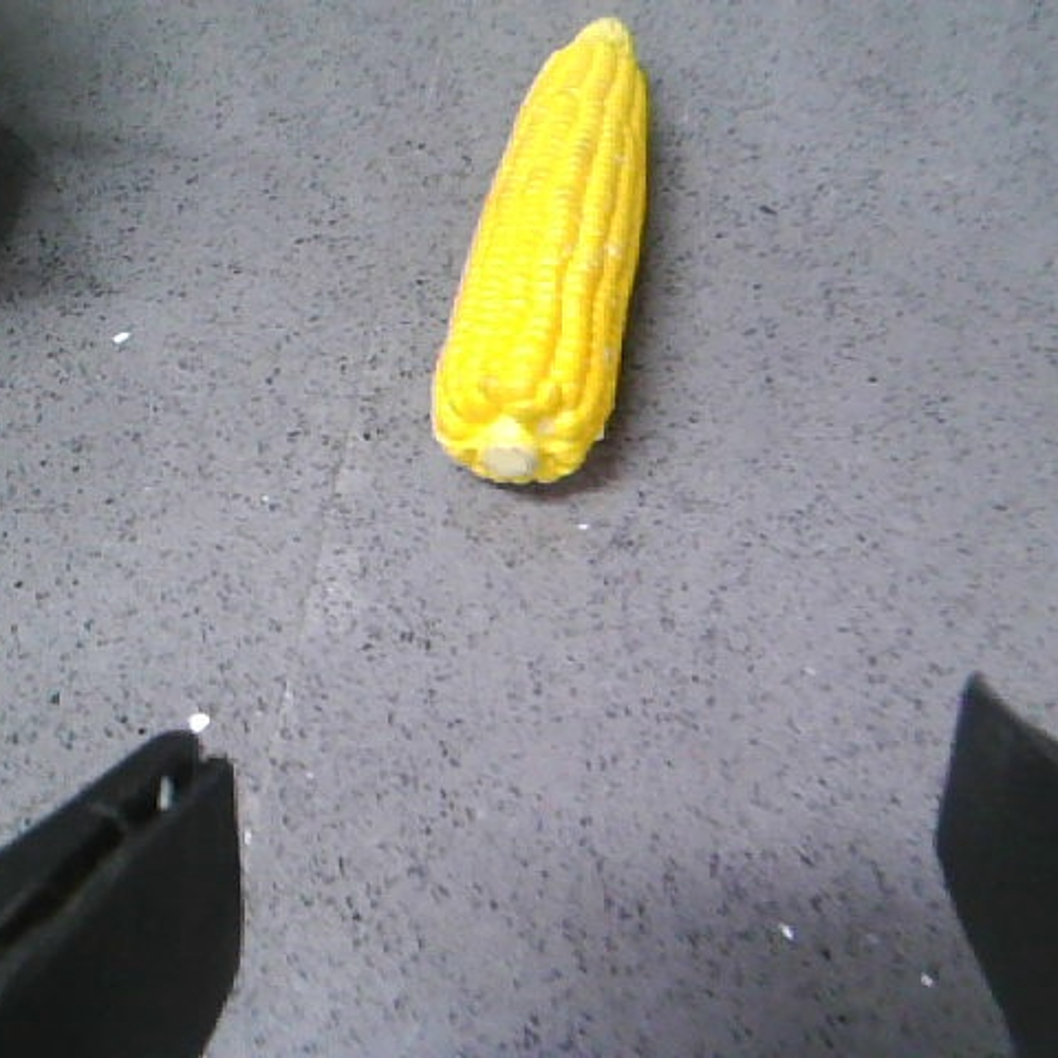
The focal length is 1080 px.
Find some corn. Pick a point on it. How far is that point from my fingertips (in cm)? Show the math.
Where the fingertips would meet: at (589, 801), depth ≈ 11.7 cm
Corn: at (532, 353), depth ≈ 27.5 cm
Forward = object depth - fingertip depth = 27.5 - 11.7 = 15.8 cm
Right of the fingertips ≈ -1.0 cm
Down from the fingertips ≈ -7.0 cm
Total distance = sqrt(forward^2 + right^2 + down^2) = sqrt(15.8^2 + (-1.0)^2 + (-7.0)^2) = 17.3 cm
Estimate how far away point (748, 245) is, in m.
0.35
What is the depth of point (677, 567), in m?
0.30
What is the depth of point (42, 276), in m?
0.36
